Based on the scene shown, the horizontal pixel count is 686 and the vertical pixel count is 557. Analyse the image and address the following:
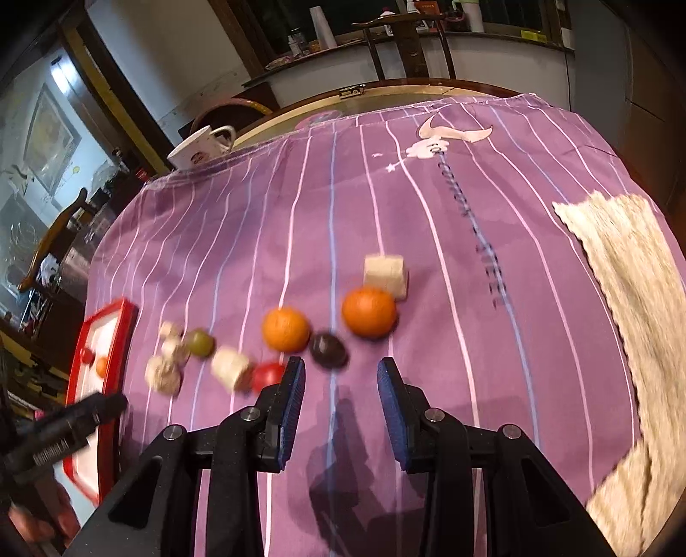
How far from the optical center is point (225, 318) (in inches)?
9.12

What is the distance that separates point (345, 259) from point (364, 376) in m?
0.100

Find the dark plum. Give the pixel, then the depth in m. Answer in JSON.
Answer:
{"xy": [328, 349], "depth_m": 0.164}

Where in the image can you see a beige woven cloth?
(634, 308)

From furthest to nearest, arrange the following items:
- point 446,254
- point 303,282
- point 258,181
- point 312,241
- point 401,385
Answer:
point 258,181
point 312,241
point 303,282
point 446,254
point 401,385

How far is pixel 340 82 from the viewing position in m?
1.092

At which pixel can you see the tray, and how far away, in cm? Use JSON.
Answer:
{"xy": [122, 325], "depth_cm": 26.3}

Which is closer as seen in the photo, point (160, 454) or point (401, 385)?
point (160, 454)

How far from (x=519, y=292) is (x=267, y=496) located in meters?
0.225

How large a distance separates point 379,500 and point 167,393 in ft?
0.662

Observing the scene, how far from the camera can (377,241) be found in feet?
0.714

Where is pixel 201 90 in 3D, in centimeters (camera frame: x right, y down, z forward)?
(-88.4, -131.3, 113.0)

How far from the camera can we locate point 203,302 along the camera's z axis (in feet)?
0.819

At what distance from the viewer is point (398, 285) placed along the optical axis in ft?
0.579

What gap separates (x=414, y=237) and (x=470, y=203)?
69mm

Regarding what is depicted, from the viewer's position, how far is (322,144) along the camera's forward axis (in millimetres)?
356

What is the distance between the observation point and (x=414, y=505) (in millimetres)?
111

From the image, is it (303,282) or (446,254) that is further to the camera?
(303,282)

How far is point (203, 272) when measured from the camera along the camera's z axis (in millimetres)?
277

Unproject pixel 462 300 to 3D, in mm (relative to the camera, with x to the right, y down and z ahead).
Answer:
(84, 4, 166)
